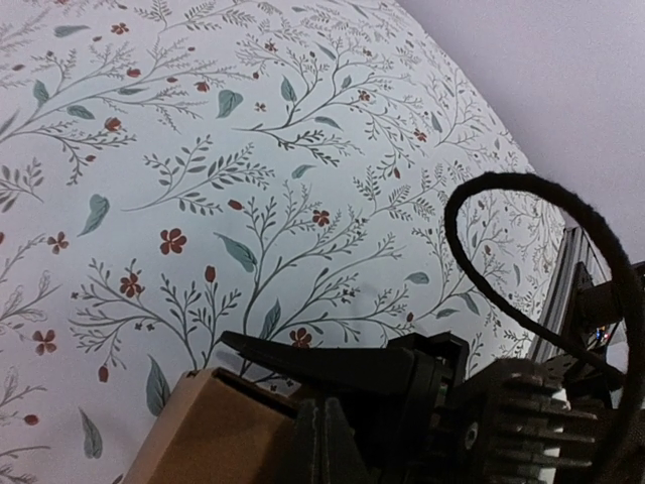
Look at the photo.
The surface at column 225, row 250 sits 201 millimetres from the camera.
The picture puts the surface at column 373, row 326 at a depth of 231 millimetres.
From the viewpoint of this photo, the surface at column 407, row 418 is 117 millimetres away.
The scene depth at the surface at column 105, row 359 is 145 millimetres.
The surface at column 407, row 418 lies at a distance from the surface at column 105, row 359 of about 146 millimetres.
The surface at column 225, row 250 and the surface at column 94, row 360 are 100 millimetres apart.
